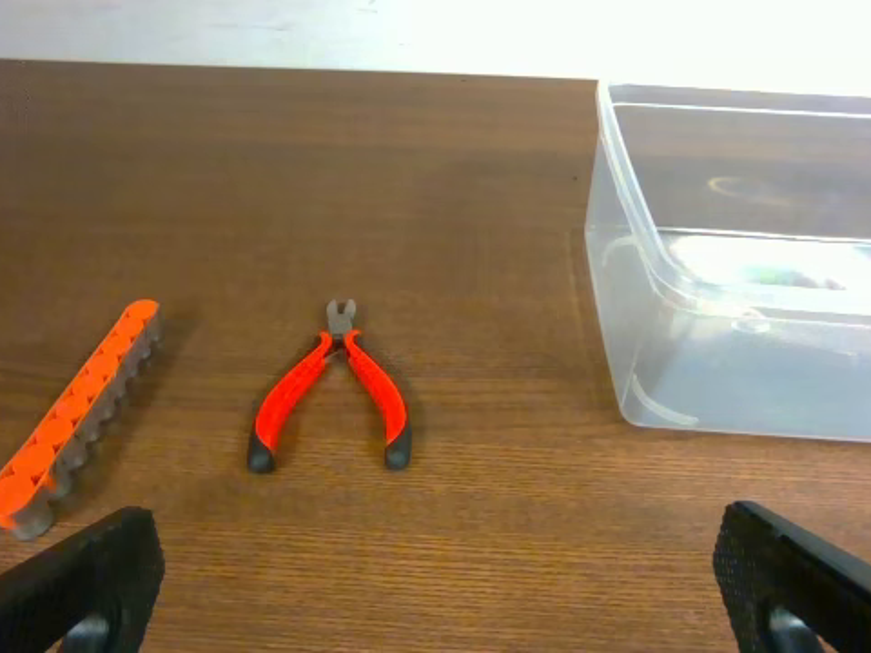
> how far ahead along the gripper direction is the container @ (806, 229)
About 12.4 inches.
> Before grasping the container @ (806, 229), should you move the gripper right? Reply YES or NO.
YES
